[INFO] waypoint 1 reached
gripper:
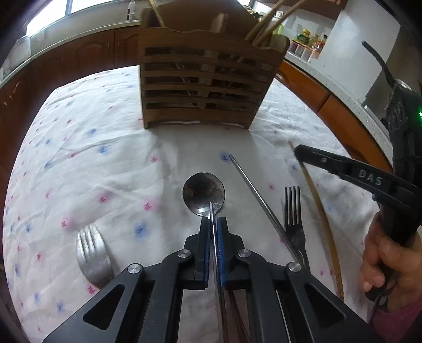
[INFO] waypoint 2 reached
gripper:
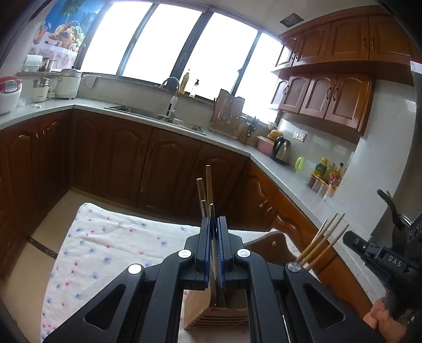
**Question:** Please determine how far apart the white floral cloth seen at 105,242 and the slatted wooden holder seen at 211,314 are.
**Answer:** About 9.3 inches

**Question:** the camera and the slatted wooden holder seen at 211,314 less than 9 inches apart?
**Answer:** Yes

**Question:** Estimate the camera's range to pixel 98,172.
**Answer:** About 40.7 inches

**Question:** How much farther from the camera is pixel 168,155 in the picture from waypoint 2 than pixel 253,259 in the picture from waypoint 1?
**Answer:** 39.8 inches

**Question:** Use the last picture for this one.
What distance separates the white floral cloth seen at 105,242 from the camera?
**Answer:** About 9.7 inches

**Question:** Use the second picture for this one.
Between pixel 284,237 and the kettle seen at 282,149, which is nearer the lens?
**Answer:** Pixel 284,237

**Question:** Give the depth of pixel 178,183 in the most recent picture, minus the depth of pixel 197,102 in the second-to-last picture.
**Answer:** 40.6 inches

